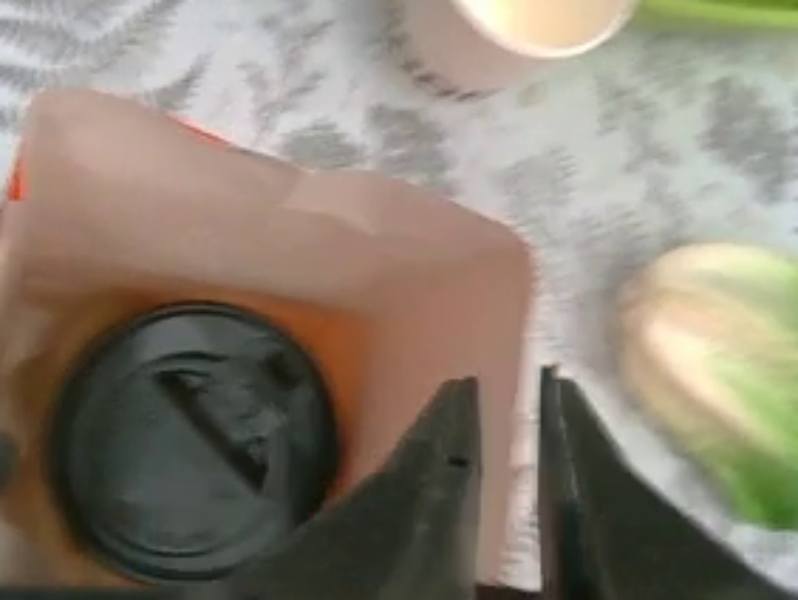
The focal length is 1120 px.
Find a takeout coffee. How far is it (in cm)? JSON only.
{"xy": [193, 440], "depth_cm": 33.8}
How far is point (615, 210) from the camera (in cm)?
56.8
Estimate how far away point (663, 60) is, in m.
0.597
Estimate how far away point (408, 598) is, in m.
0.080
